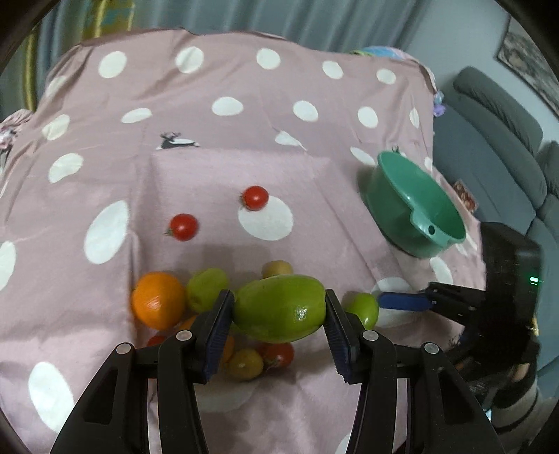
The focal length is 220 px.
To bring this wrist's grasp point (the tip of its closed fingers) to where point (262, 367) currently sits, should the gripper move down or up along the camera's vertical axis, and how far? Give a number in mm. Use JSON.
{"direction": "down", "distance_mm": 64}

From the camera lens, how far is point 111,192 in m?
0.195

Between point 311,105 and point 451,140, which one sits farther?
point 451,140

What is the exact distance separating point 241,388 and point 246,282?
10.3 centimetres

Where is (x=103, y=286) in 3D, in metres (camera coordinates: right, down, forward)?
(-0.151, 0.042, 0.138)

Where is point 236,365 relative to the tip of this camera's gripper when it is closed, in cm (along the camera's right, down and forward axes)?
(-3.1, 5.9, 0.6)

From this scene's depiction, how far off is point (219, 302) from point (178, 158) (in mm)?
218

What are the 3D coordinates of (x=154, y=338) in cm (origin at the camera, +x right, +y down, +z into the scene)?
(-9.2, 7.5, 13.0)

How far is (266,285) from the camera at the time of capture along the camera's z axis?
0.341ft

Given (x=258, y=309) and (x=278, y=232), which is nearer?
(x=258, y=309)

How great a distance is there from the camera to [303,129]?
0.438 m

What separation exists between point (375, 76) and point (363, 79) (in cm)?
5.6

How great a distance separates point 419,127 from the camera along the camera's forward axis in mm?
536

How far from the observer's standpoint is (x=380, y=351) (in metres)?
0.065

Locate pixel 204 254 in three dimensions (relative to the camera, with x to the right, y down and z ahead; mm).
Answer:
(-74, 16, 208)

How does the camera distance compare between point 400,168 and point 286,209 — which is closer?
point 286,209

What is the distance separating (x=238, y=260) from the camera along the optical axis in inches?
8.49

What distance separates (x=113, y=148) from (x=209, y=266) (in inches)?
10.61

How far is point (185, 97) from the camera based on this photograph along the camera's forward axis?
14.77 inches

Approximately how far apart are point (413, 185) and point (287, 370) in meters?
0.414

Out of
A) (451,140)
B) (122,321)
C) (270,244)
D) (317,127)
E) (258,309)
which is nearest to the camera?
(258,309)

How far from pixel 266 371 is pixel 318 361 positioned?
44mm

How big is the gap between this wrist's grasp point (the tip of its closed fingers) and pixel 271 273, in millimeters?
66

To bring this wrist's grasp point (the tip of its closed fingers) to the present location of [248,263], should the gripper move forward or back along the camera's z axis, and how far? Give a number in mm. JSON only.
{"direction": "forward", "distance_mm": 87}

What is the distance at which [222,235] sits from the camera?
8.95 inches

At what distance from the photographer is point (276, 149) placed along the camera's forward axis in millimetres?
311

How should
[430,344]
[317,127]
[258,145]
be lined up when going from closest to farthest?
1. [430,344]
2. [258,145]
3. [317,127]
